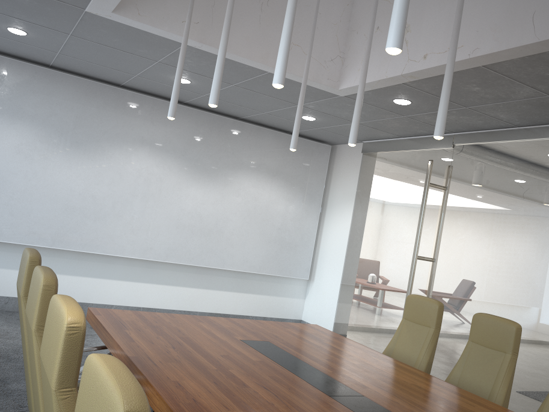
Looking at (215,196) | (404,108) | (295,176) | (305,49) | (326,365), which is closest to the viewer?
(326,365)

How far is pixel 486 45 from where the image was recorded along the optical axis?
14.4ft

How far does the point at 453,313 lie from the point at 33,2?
5941 millimetres

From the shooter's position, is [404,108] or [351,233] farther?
[351,233]

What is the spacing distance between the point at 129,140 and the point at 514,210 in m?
5.38

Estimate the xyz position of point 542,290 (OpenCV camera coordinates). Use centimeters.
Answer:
(296, 94, 591)

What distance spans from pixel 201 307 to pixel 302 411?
249 inches

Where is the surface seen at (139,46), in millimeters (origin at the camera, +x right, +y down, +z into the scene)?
(-1474, -1743, 5831)

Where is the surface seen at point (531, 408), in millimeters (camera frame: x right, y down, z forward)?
(2783, 2186, 5785)

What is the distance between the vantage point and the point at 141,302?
27.6ft

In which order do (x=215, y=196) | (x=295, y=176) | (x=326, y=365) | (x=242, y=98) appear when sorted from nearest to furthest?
(x=326, y=365), (x=242, y=98), (x=215, y=196), (x=295, y=176)

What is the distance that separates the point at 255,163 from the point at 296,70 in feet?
10.8

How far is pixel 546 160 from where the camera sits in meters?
6.14

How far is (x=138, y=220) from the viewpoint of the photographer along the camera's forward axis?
26.6 ft

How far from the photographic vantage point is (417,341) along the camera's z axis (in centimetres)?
494

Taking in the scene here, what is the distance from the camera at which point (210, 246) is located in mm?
8700

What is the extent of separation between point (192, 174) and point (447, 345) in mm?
4516

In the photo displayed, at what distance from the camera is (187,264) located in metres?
8.52

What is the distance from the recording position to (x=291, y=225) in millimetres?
9427

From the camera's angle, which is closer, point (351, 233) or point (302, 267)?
point (351, 233)

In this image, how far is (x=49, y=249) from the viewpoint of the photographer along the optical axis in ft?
25.3

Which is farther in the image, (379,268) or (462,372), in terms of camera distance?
(379,268)

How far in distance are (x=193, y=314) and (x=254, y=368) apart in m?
5.62
